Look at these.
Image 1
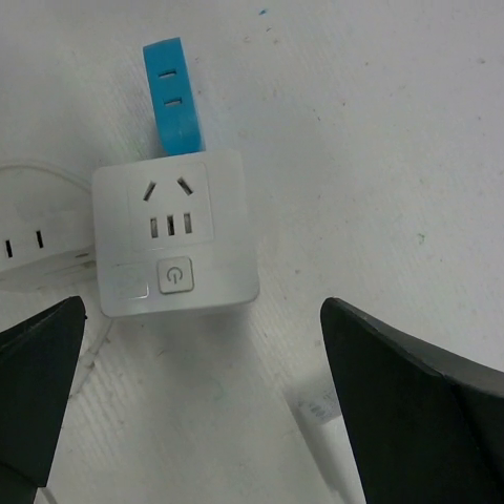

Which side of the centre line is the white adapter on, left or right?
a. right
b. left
b
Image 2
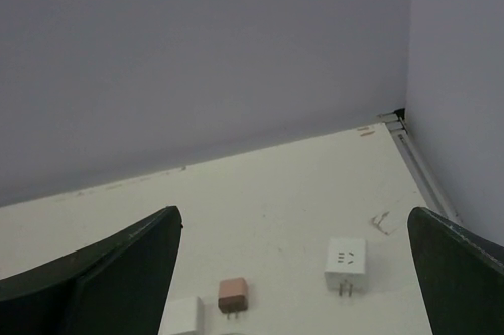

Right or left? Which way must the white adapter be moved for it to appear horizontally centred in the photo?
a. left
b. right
a
